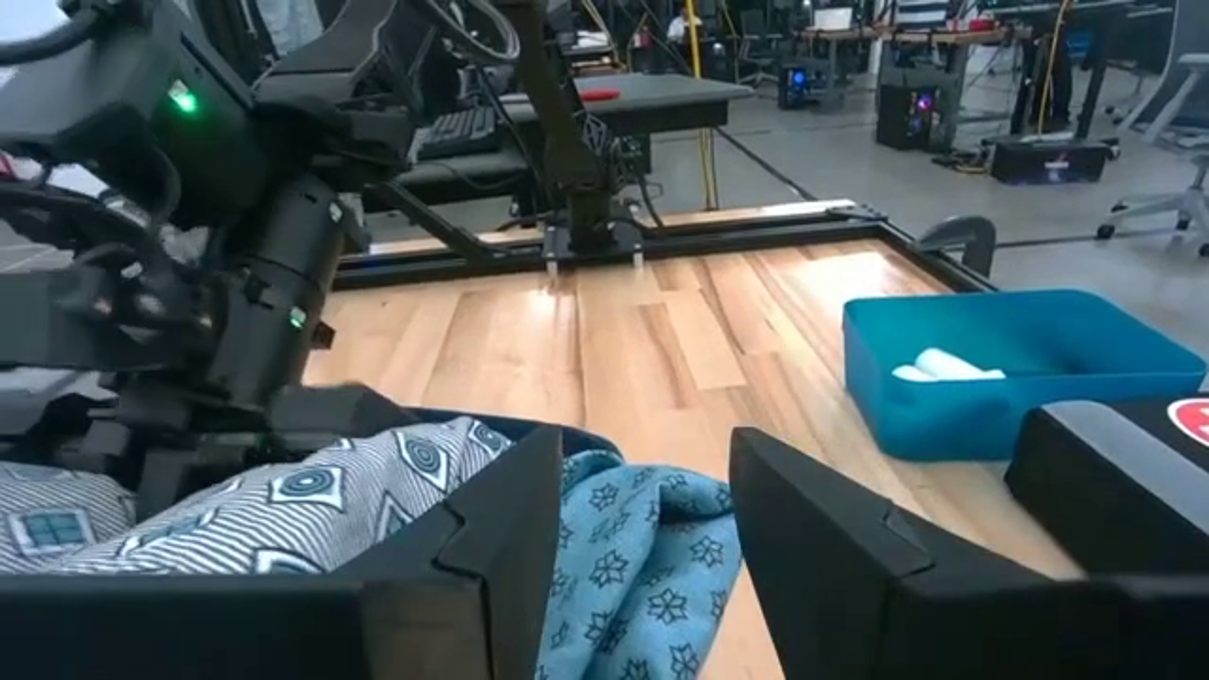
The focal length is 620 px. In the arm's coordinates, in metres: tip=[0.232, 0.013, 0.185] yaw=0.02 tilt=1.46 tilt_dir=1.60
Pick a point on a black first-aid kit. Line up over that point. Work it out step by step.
Black first-aid kit: pixel (1109, 465)
Going straight down, the gripper lands: below the picture
Offset right in the picture: about 0.231 m
Offset up in the picture: about 0.152 m
Picture right, in the arm's axes = (cos(yaw), sin(yaw)) = (cos(0.02), sin(0.02)) = (1.000, 0.020)
Picture up, in the arm's axes = (-sin(yaw), cos(yaw)) = (-0.020, 1.000)
Move = offset right * picture right + offset up * picture up = 0.231 * (1.000, 0.020) + 0.152 * (-0.020, 1.000) = (0.228, 0.157) m
Target = tip + move = (0.232, 0.013) + (0.228, 0.157) = (0.460, 0.170) m
Distance to move = sqrt(0.228^2 + 0.157^2) = 0.277 m
Lined up already (within 0.02 m)? 0.277 >= 0.02, so no
